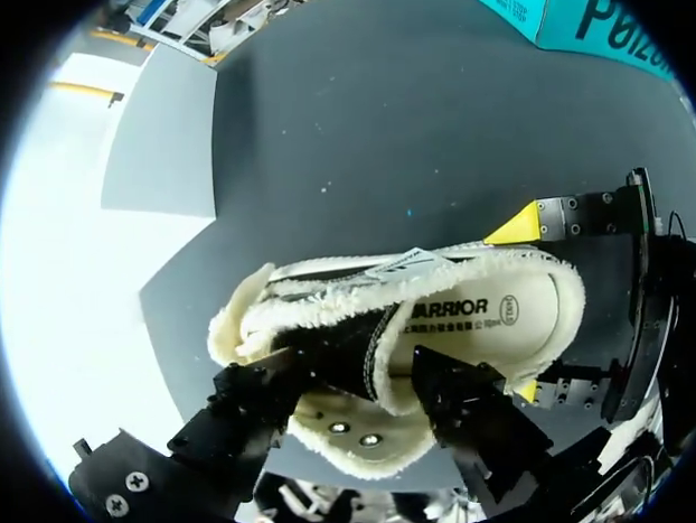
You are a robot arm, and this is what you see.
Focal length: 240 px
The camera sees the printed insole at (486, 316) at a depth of 5 inches.
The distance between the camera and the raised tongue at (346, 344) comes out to 4 inches.
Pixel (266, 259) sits 8 inches from the camera.
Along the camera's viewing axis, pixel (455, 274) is 3 inches out.
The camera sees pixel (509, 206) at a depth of 5 inches.
